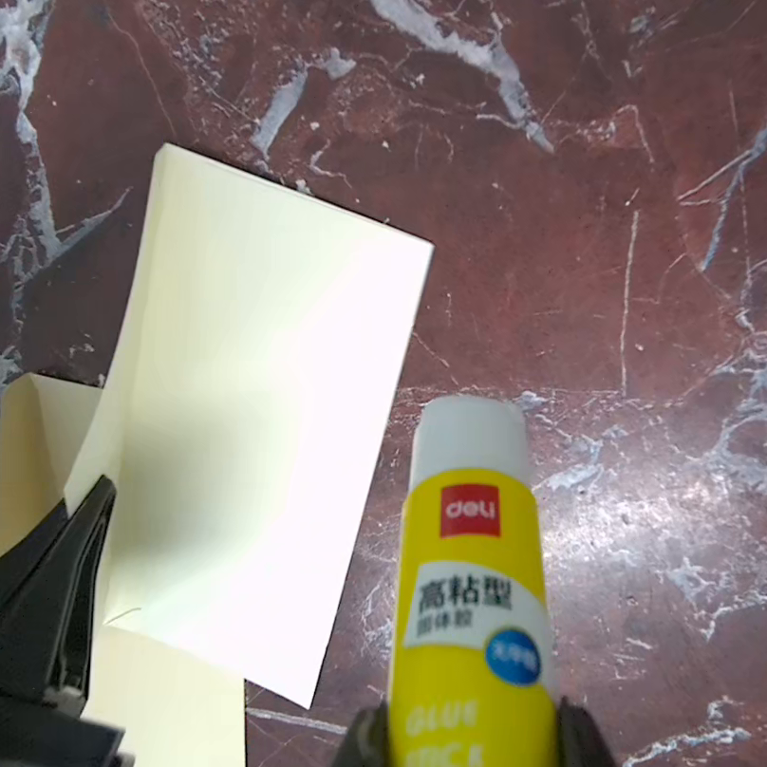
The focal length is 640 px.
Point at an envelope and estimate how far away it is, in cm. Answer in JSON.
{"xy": [245, 404], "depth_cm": 27.6}
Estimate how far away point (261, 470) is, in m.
0.284
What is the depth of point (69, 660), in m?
0.243
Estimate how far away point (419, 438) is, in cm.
12.6
